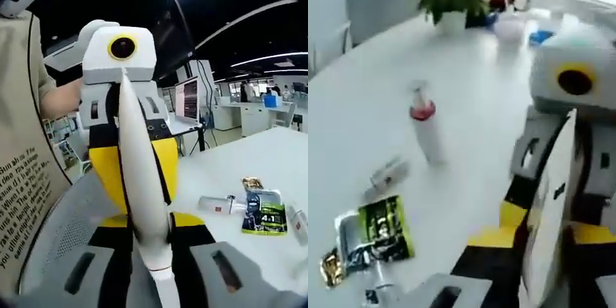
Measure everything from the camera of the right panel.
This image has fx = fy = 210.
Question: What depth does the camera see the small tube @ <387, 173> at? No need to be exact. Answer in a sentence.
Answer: I'd estimate 38 centimeters.

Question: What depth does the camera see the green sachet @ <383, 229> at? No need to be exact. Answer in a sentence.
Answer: I'd estimate 33 centimeters.

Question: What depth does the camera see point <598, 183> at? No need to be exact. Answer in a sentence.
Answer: I'd estimate 12 centimeters.

